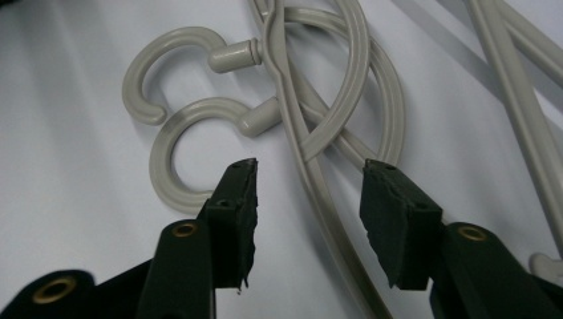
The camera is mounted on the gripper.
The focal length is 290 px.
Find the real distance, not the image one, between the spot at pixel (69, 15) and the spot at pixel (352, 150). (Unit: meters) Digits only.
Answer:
0.238
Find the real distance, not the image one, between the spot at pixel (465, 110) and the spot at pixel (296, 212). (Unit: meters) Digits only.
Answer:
0.098
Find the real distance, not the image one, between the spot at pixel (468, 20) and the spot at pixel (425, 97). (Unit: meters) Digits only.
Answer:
0.056
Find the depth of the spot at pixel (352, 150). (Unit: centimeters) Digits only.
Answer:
13.1
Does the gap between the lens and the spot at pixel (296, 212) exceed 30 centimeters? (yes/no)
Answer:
No
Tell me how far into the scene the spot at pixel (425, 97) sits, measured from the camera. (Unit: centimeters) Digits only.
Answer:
14.8
